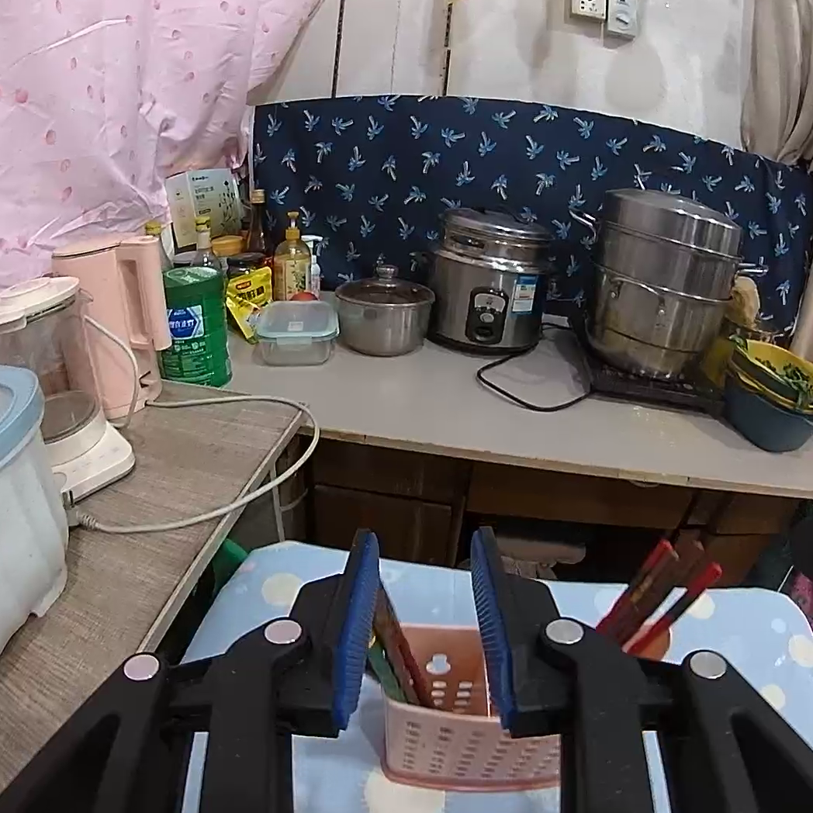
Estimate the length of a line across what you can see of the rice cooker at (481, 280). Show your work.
Actual size ≈ 22.5 cm
Edge pixels: (431, 274), (546, 289)
Size in pixels = √((546 − 431)² + (289 − 274)²) = 116 px
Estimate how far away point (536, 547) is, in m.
1.156
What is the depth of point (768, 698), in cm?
32.9
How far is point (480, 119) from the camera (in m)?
0.927
